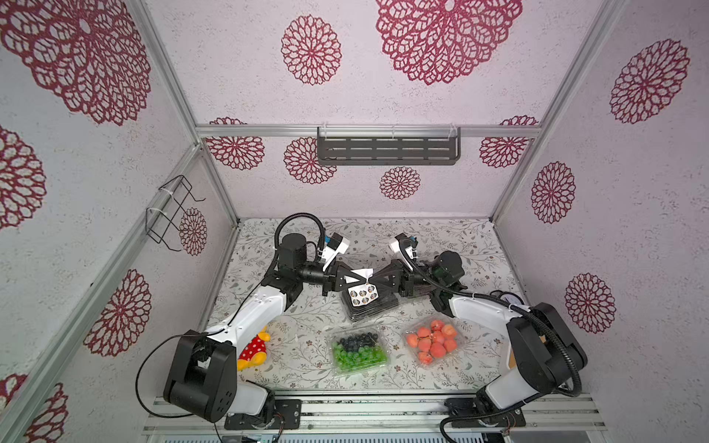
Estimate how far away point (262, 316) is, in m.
0.54
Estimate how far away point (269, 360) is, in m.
0.85
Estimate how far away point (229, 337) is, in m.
0.46
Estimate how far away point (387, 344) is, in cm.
88.3
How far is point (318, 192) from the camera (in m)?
1.17
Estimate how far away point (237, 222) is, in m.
1.26
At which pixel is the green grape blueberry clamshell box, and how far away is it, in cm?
(356, 351), 82.4 cm
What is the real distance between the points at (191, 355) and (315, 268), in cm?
31.7
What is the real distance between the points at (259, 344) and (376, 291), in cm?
40.1
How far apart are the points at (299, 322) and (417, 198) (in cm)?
71.7
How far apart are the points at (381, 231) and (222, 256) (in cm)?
68.9
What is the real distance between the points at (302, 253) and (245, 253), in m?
0.57
